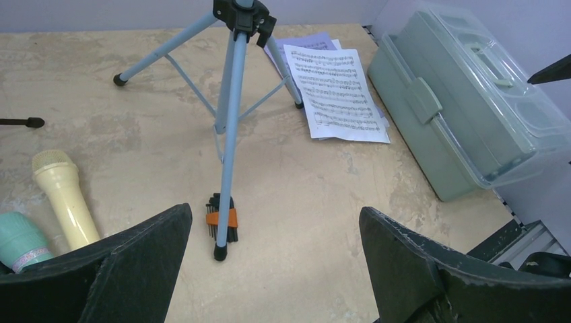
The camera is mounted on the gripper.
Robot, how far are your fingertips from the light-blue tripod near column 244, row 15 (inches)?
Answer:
approx 9.8 in
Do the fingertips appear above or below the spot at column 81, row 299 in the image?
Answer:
The fingertips appear above the spot at column 81, row 299 in the image.
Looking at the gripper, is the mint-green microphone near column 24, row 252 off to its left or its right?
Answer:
Left, no doubt.
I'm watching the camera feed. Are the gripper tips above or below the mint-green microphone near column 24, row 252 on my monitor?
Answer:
In the image, the gripper tips are above the mint-green microphone near column 24, row 252.
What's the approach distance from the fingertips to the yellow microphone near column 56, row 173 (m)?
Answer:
It's 0.162 m.
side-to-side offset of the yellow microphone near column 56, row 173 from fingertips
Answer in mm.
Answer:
Approximately 301 mm to the left.
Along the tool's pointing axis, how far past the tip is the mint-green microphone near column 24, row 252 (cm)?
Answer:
About 6.4 cm.
